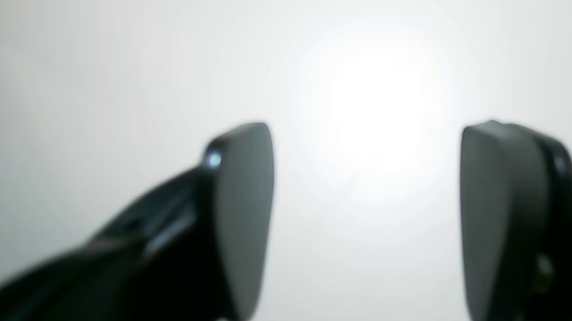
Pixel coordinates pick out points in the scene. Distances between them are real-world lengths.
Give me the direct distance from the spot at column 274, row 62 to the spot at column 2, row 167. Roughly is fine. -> 7 in
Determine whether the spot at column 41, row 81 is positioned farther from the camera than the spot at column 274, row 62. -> yes
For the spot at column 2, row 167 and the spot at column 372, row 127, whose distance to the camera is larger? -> the spot at column 2, row 167
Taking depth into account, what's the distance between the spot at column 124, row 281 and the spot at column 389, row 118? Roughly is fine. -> 8 in
